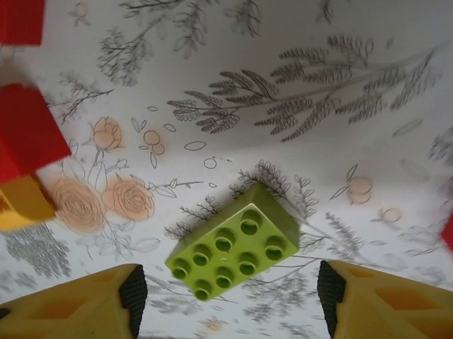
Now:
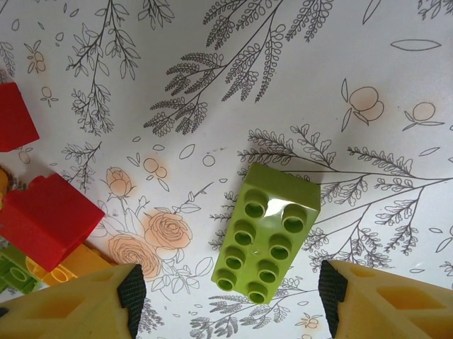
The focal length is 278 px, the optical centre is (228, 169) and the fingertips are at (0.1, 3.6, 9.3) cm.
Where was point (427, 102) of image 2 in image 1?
[398, 210]
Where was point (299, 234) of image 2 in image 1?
[271, 261]
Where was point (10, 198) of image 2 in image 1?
out of view
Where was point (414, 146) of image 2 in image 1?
[370, 234]
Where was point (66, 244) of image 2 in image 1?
[22, 171]
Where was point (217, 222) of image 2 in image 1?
[184, 215]
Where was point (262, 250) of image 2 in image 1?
[230, 260]
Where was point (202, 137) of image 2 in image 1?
[217, 142]
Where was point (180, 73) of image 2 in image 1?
[233, 81]
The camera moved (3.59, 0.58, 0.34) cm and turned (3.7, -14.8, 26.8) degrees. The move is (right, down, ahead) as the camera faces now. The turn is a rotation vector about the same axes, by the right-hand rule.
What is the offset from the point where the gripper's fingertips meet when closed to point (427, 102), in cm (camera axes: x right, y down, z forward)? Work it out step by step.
Same point in image 1: (398, 210)
Lens distortion: small
Without the rotation = (398, 210) rotated by (-3.7, 14.8, -26.8) degrees = (522, 120)
Shift in x = 522 - 427 = 95 px
Pixels from centre = 522 - 228 = 294 px
Depth = (focal length * move right - pixels from centre * move ahead) / shift = (278 * 3.59 - 294 * 0.34) / 95 = (998.02 - 99.96) / 95 = 898.06 / 95 = 9.5 cm
Right of the camera = (x - centre x) * depth / focal length = (427 - 228) * 9.5 / 278 = 6.8 cm
Down from the camera = (y - centre y) * depth / focal length = (102 - 169) * 9.5 / 278 = -2.3 cm
Offset = (right, down, depth) - fingertips = (6.8, -2.3, 9.5) - (0.1, 3.6, 9.3) = (6.7, -5.9, 0.2) cm
Between the fingers? no
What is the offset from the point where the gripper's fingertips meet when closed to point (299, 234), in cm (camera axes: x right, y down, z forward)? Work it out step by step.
Same point in image 1: (271, 261)
Lens distortion: small
Without the rotation = (271, 261) rotated by (-3.7, 14.8, -26.8) degrees = (396, 240)
Shift in x = 396 - 299 = 97 px
Pixels from centre = 396 - 228 = 168 px
Depth = (focal length * move right - pixels from centre * move ahead) / shift = (278 * 3.59 - 168 * 0.34) / 97 = (998.02 - 57.12) / 97 = 940.9 / 97 = 9.7 cm
Right of the camera = (x - centre x) * depth / focal length = (299 - 228) * 9.7 / 278 = 2.5 cm
Down from the camera = (y - centre y) * depth / focal length = (234 - 169) * 9.7 / 278 = 2.3 cm
Offset = (right, down, depth) - fingertips = (2.5, 2.3, 9.7) - (0.1, 3.6, 9.3) = (2.4, -1.3, 0.4) cm
Between the fingers? maybe
